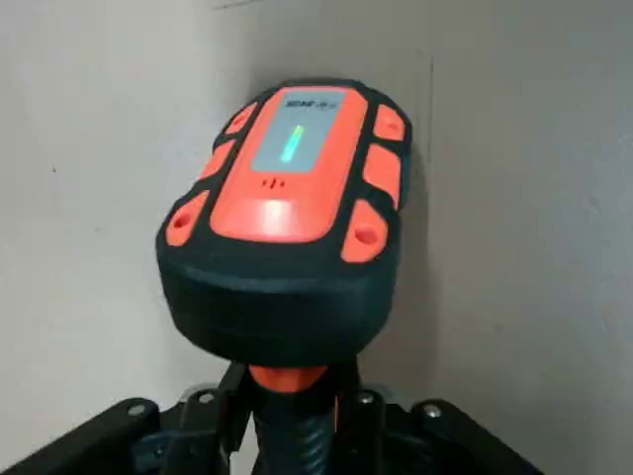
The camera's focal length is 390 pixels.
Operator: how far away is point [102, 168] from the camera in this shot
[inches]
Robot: 7.3 inches
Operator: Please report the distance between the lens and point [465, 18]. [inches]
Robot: 5.6 inches
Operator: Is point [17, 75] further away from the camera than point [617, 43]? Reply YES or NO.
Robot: YES
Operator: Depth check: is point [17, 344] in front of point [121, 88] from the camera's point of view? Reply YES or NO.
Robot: NO
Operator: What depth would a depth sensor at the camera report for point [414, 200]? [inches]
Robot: 6.8 inches
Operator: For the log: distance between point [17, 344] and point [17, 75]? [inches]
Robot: 6.5 inches
